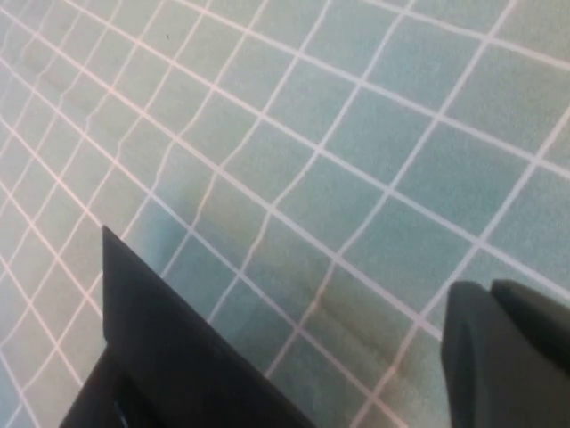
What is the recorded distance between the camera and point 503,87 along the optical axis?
0.843ft

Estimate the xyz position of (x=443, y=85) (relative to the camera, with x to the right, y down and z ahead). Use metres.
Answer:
(0.081, -0.071, 0.274)

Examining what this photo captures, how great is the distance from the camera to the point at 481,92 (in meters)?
0.262

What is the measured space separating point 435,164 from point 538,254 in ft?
0.212

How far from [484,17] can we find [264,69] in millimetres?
135

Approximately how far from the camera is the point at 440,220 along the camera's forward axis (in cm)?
25.5

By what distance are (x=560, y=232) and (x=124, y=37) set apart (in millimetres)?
359

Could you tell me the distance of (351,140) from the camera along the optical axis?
296 millimetres

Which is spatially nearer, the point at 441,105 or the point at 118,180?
the point at 441,105

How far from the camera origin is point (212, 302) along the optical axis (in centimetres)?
31.3

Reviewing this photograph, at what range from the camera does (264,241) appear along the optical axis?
1.008 ft

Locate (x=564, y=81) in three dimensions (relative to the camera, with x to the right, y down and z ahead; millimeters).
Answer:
(125, -64, 242)

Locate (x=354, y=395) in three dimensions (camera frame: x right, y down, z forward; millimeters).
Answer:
(33, 78, 249)

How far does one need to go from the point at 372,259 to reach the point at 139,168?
0.647 ft

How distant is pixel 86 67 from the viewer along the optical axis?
0.457m

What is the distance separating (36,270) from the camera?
40.9 centimetres

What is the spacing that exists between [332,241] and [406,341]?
0.214 ft

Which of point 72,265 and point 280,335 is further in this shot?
point 72,265

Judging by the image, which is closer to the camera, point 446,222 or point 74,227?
point 446,222

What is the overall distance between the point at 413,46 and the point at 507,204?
10.4 cm

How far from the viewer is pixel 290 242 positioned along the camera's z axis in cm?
29.7
